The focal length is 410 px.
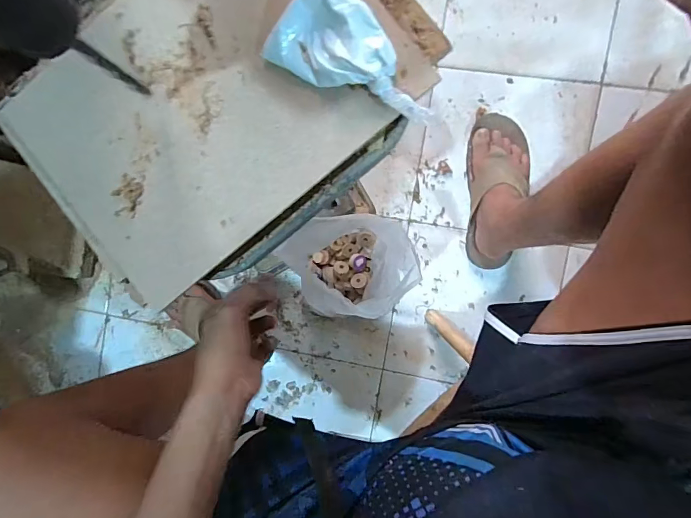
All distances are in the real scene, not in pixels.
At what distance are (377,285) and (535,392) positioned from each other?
366mm

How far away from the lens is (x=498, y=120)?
774 mm

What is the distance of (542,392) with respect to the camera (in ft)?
1.23

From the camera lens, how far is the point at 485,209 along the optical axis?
2.297 feet

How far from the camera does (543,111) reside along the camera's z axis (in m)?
0.78

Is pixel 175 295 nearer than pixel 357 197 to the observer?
Yes

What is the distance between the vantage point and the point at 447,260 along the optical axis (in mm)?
800

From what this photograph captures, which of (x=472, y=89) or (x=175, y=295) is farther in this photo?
(x=472, y=89)

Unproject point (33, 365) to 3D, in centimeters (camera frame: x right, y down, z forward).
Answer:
(-66.8, 22.8, 82.6)

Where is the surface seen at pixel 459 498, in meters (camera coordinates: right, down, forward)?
(0.086, 0.183, 0.313)

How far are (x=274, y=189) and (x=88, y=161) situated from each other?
14.8 cm

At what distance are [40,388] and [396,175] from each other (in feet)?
2.87

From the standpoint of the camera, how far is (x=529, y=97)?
78.5 cm

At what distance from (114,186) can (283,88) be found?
5.97 inches

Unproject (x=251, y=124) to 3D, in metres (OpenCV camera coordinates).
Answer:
(-0.071, -0.101, 0.304)

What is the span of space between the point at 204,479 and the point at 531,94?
810 millimetres

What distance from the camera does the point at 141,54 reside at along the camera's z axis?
307 millimetres

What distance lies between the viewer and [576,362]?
0.36 m

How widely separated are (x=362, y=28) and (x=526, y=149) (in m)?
0.59

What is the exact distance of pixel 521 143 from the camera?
76.8cm
